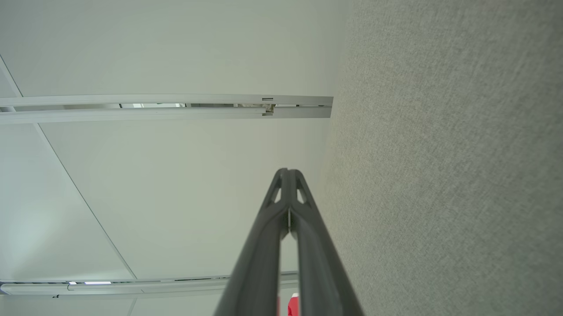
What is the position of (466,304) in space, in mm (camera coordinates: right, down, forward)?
(127, 101, 142)

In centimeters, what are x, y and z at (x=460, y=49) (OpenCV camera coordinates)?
(12.2, -7.3, 14.3)

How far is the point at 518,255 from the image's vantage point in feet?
0.363

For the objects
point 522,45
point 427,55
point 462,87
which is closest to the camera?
point 522,45

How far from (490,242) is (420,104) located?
4.39 inches

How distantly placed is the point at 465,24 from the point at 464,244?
148mm

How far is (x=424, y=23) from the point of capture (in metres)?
0.176

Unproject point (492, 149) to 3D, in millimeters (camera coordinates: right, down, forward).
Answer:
(124, -4, 124)

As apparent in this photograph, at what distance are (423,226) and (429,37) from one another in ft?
0.504

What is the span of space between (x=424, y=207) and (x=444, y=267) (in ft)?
0.148

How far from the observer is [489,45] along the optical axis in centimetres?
12.3

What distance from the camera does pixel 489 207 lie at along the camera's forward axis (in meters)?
0.126

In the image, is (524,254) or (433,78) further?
(433,78)

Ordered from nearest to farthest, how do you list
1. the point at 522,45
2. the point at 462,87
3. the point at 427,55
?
1. the point at 522,45
2. the point at 462,87
3. the point at 427,55

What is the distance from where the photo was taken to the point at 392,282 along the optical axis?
0.225m

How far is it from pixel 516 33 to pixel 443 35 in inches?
2.18

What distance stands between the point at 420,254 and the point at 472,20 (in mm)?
179

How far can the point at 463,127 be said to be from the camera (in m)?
0.143

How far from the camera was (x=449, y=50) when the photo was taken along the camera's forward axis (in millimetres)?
152

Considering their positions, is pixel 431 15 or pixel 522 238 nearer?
pixel 522 238

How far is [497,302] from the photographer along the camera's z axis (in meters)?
0.121

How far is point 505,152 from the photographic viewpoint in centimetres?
11.7

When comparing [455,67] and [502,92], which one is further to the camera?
[455,67]
